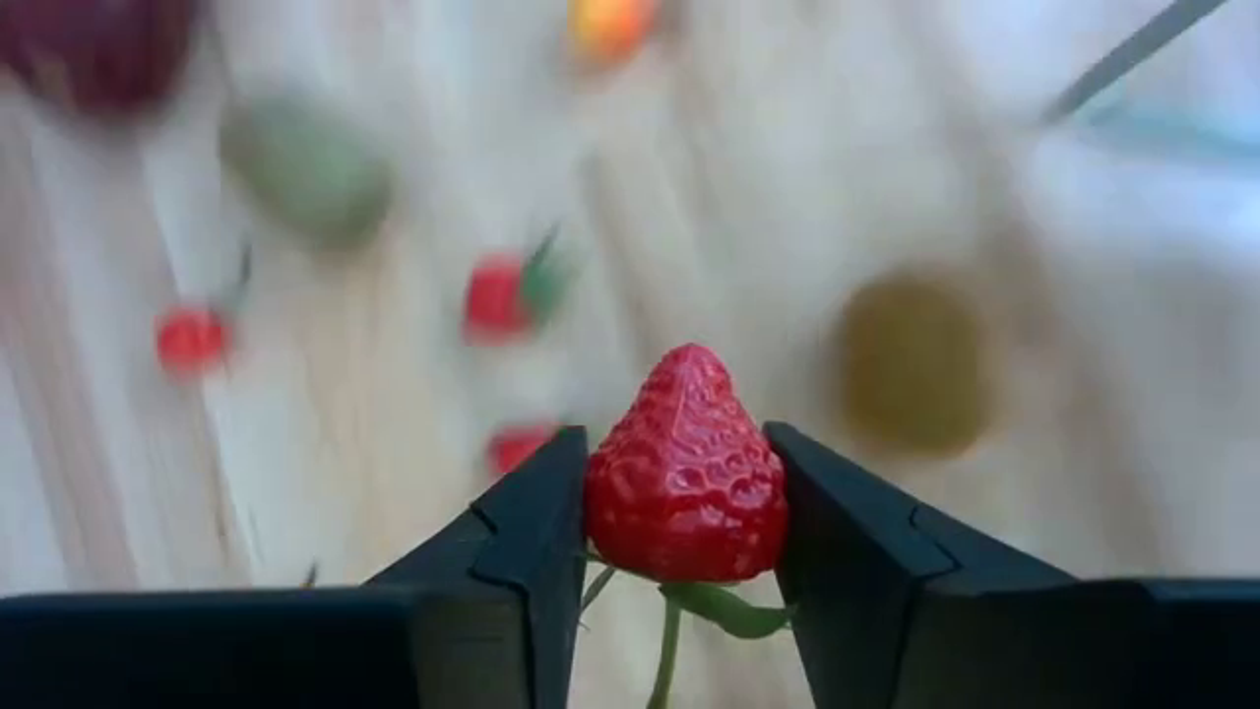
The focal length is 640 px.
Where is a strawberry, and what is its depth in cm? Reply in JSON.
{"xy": [686, 469], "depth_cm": 8.6}
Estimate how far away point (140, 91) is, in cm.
24.9
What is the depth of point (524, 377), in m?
0.267
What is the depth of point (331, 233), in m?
0.239
